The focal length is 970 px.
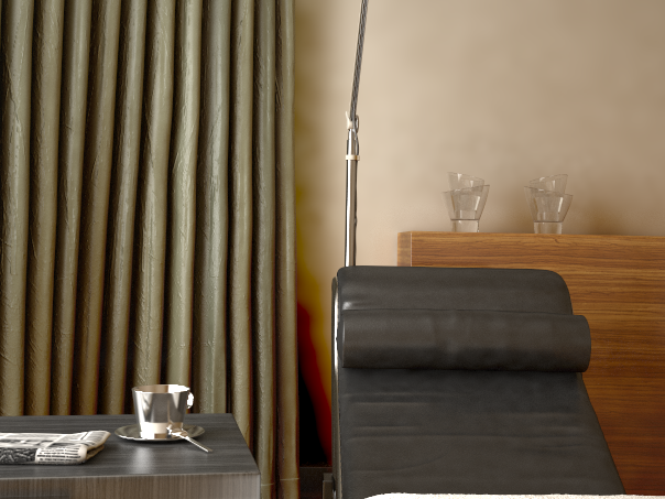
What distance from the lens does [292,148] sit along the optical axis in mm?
3125

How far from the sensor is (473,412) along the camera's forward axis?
6.99 feet

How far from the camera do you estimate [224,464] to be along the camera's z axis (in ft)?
4.82

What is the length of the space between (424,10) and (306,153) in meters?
0.65

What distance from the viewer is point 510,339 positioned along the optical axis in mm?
2166

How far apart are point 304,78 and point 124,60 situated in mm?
797

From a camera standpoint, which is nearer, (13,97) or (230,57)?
(13,97)

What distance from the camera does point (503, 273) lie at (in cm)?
242

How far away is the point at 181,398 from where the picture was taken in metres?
1.64

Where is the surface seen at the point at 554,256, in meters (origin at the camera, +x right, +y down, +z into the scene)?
(0.67, 0.02, 2.94)

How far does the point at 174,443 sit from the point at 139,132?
4.39 ft

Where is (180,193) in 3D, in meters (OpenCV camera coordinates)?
(-0.45, -0.17, 2.86)

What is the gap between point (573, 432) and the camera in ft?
6.84

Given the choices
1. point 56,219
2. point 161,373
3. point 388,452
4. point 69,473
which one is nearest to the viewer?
point 69,473

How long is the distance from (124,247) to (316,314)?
0.84 m

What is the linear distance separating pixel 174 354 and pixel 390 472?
1.08 m

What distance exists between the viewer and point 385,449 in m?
2.02

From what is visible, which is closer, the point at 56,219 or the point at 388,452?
the point at 388,452

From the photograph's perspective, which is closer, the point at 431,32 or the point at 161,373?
the point at 161,373

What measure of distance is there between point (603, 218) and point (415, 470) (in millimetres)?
1712

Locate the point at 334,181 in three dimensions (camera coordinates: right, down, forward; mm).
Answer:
(6, -237, 3363)

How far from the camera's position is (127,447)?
5.16 ft

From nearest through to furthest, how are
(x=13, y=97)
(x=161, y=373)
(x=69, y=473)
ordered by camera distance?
(x=69, y=473) < (x=13, y=97) < (x=161, y=373)
